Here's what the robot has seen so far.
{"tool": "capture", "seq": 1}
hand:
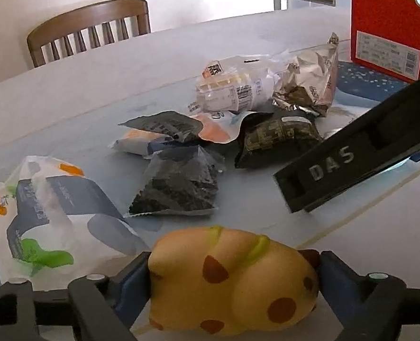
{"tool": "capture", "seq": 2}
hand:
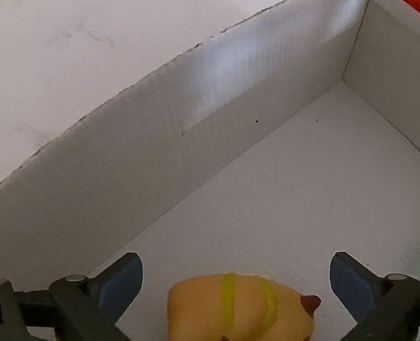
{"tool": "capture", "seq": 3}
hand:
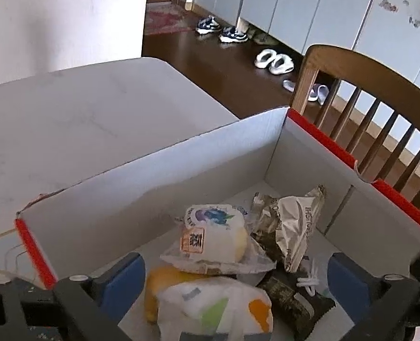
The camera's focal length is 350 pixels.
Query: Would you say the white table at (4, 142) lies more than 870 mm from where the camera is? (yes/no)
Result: No.
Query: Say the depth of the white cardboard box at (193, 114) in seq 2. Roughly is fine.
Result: Around 163 mm.
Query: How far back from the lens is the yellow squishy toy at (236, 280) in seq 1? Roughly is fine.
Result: Around 119 mm.
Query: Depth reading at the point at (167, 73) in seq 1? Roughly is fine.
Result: Around 468 mm.
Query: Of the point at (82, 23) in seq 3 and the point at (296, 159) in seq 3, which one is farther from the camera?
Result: The point at (82, 23) in seq 3.
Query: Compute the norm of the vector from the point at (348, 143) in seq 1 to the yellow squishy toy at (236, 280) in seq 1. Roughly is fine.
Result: Around 65 mm.
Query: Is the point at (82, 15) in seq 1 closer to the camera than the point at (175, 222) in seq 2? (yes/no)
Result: No.
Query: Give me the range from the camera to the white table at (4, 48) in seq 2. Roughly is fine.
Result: Around 282 mm.
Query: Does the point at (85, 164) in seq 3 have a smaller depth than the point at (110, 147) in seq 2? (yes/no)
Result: No.
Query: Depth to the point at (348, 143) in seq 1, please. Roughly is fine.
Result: Around 126 mm.
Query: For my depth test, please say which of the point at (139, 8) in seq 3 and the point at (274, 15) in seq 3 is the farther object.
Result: The point at (274, 15) in seq 3.
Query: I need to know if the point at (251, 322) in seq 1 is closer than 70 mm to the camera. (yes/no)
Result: No.
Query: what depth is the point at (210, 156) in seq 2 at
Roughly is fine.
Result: Around 200 mm.
